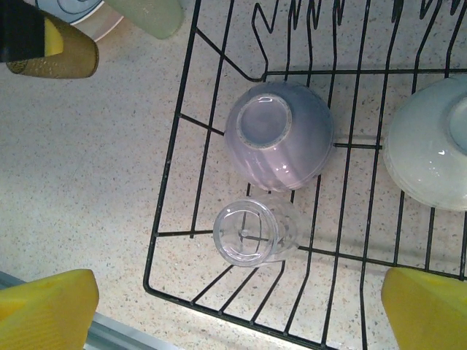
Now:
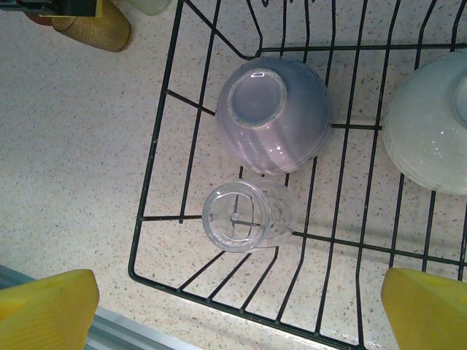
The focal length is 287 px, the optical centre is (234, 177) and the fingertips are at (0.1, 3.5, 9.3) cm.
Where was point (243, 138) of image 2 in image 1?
[250, 157]
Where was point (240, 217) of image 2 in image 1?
[248, 233]
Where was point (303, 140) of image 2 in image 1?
[307, 160]
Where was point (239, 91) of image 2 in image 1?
[247, 114]
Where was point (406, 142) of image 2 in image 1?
[405, 162]
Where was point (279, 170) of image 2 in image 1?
[285, 187]
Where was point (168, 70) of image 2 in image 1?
[181, 96]
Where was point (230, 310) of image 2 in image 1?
[241, 322]
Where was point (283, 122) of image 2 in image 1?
[289, 143]
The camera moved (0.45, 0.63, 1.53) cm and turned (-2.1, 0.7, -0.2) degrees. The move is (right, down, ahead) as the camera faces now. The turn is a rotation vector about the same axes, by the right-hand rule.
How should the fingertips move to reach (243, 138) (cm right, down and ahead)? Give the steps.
Match in image 1: (250, 157)
Lens distortion: small
Without the rotation = (250, 157) rotated by (2.1, -0.7, 0.2) degrees = (247, 146)
Shift in y = 146 − 138 = 8 px, too small to triangulate
Depth by eye ≈ 24.4 cm
Right of the camera = (x − centre x) × depth / focal length = (243 − 234) × 24.4 / 287 = 0.8 cm
Down from the camera = (y − centre y) × depth / focal length = (138 − 177) × 24.4 / 287 = -3.3 cm
Offset = (right, down, depth) − fingertips = (0.8, -3.3, 24.4) − (0.1, 3.5, 9.3) = (0.7, -6.8, 15.1) cm
Would the fingertips close on that exact spot? no
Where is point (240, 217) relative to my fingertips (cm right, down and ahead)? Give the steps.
Match in image 1: (248, 233)
Lens distortion: small
Without the rotation = (248, 233) rotated by (2.1, -0.7, 0.2) degrees = (244, 222)
Shift in y = 222 − 217 = 5 px, too small to triangulate
Depth by eye ≈ 22.1 cm
Right of the camera = (x − centre x) × depth / focal length = (240 − 234) × 22.1 / 287 = 0.5 cm
Down from the camera = (y − centre y) × depth / focal length = (217 − 177) × 22.1 / 287 = 3.1 cm
Offset = (right, down, depth) − fingertips = (0.5, 3.1, 22.1) − (0.1, 3.5, 9.3) = (0.4, -0.4, 12.8) cm
Would the fingertips close on that exact spot? no
